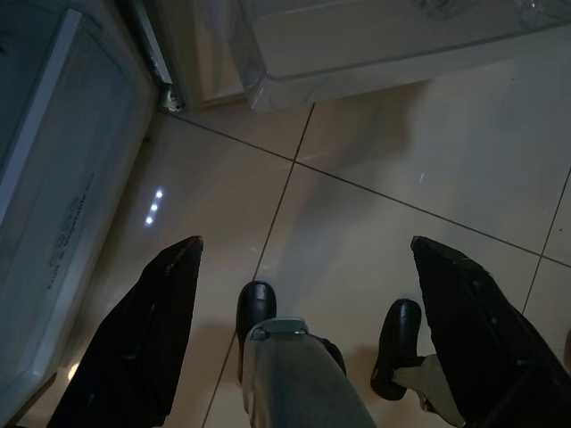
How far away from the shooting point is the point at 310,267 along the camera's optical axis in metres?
0.675

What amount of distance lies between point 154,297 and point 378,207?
2.153ft

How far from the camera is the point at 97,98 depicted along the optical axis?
1.382 ft

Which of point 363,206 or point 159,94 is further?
point 363,206

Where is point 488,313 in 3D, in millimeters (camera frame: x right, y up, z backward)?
(42, -20, -73)

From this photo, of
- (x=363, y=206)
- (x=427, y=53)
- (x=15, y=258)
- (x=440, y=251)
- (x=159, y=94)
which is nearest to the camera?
(x=440, y=251)

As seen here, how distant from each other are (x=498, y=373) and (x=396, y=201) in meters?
0.663

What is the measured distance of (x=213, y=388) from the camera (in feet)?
2.117

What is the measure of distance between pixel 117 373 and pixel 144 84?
516 millimetres

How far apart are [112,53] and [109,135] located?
13.4cm

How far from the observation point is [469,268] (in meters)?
0.084

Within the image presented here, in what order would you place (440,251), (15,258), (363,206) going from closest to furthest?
1. (440,251)
2. (15,258)
3. (363,206)

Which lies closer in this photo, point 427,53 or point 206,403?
point 427,53

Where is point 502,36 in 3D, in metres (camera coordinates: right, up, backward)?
(0.160, 0.132, -0.260)

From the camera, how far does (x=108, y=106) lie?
459 mm

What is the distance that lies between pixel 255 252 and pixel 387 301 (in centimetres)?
27.6

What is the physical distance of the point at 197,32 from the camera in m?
0.337

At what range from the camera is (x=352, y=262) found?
2.259ft

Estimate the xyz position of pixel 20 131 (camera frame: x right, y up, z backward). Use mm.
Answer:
(-227, 72, -303)

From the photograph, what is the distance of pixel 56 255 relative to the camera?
0.463m

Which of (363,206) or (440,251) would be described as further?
(363,206)

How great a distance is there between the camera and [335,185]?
26.96 inches

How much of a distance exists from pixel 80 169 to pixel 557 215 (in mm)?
902
